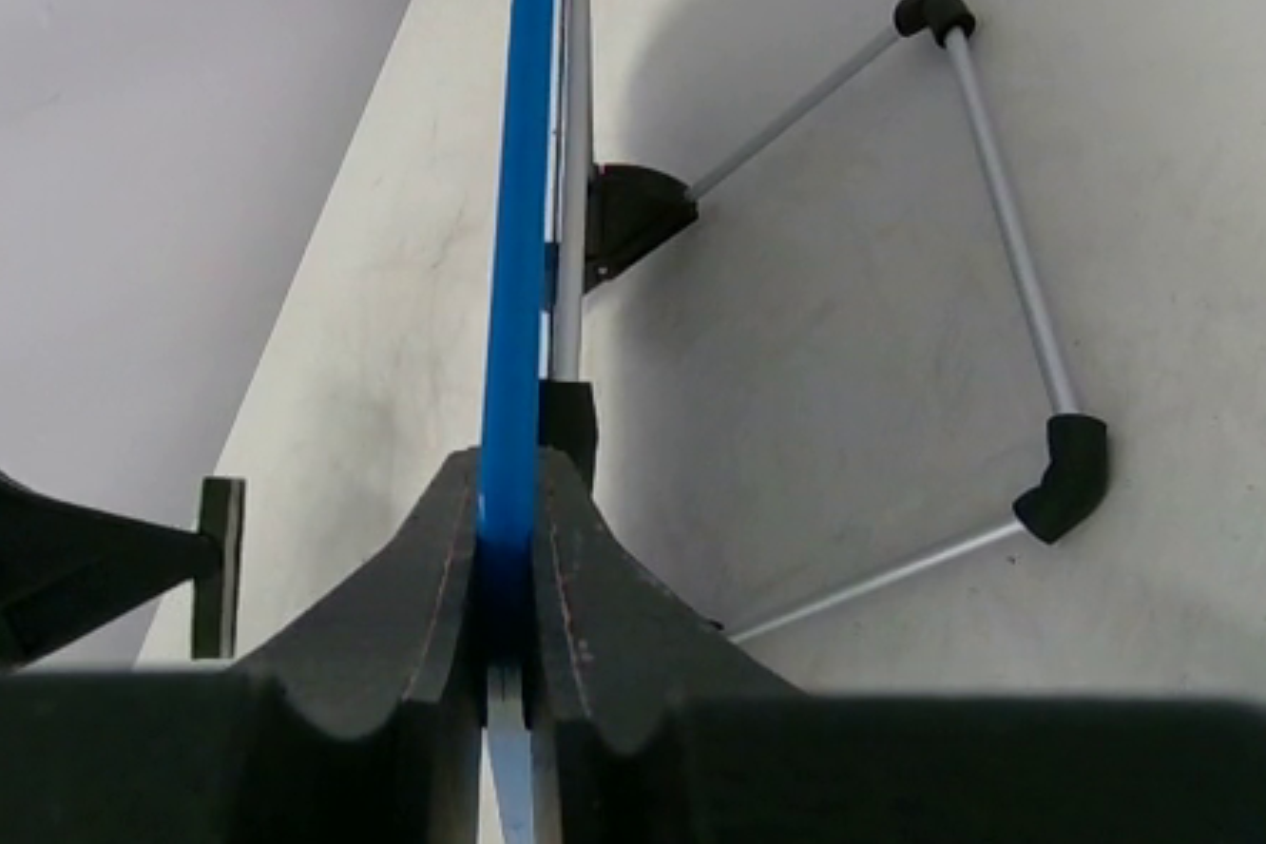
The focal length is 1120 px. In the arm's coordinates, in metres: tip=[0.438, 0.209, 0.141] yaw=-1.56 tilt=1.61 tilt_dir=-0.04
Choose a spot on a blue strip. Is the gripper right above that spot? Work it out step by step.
Blue strip: pixel (514, 352)
Going straight down, the gripper lands at: (1077, 710)
Error right in the picture ~ 0.027 m (as if seen from straight overhead; perspective puts the point's pixel left of the landing spot)
Error up in the picture ~ -0.006 m (as if seen from straight overhead; perspective puts the point's pixel above the landing spot)
Picture right, in the arm's axes = (cos(yaw), sin(yaw)) = (cos(-1.56), sin(-1.56)) = (0.011, -1.000)
Picture up, in the arm's axes = (-sin(yaw), cos(yaw)) = (1.000, 0.011)
Move = error right * picture right + error up * picture up = 0.027 * (0.011, -1.000) + (-0.006) * (1.000, 0.011) = (-0.006, -0.027) m
Goal = tip + move = (0.438, 0.209) + (-0.006, -0.027) = (0.432, 0.182) m
Length of the move = sqrt((-0.006)**2 + (-0.027)**2) = 0.028 m
Lined up (within 0.02 m)? 0.028 >= 0.02, so no
